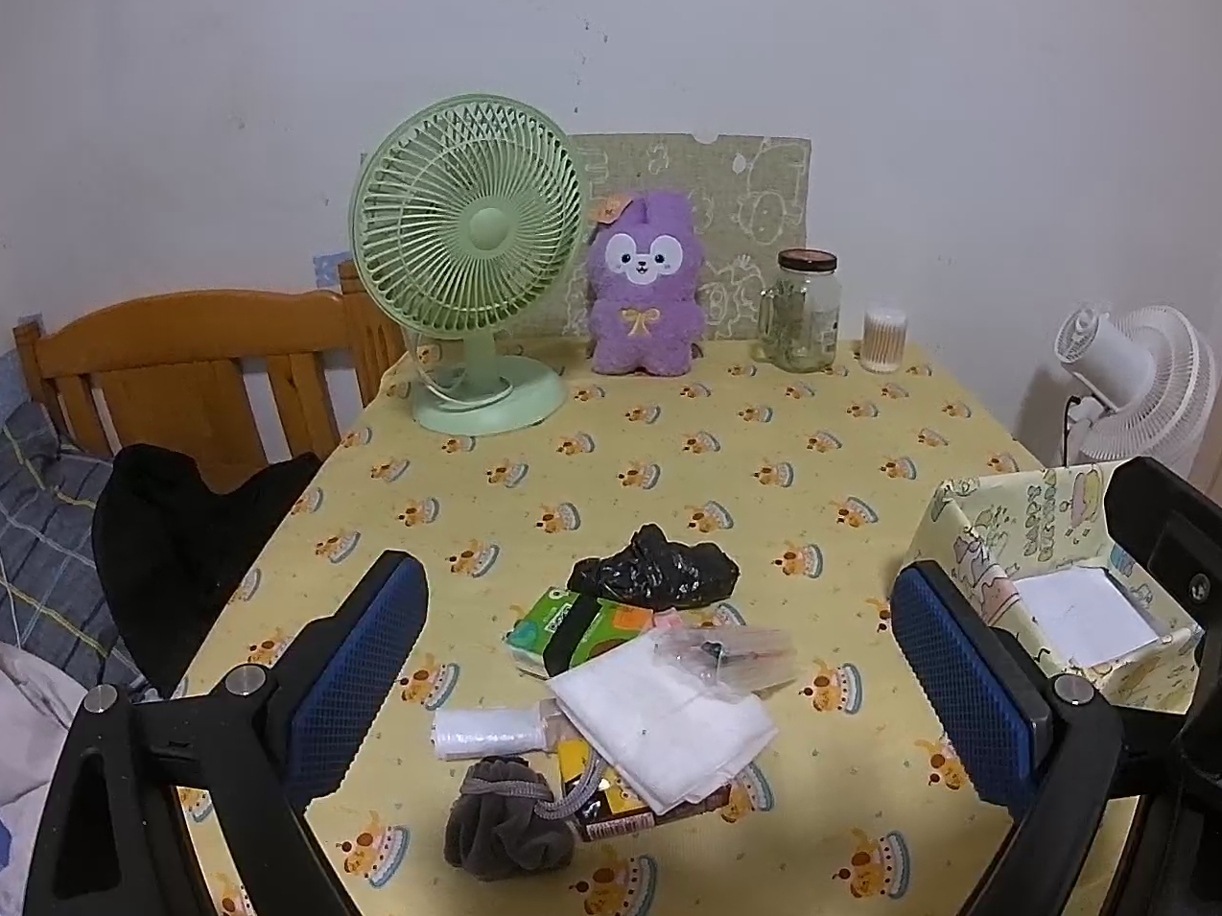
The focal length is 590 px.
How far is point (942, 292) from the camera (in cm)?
79.1
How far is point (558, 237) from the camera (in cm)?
51.7
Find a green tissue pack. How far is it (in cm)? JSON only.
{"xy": [567, 628], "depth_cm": 30.8}
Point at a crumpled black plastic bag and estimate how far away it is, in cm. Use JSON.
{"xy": [655, 566], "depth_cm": 35.0}
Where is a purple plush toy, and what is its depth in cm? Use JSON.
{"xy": [645, 295], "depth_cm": 66.6}
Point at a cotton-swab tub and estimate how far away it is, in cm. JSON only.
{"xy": [883, 340], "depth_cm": 69.1}
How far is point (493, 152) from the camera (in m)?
0.445
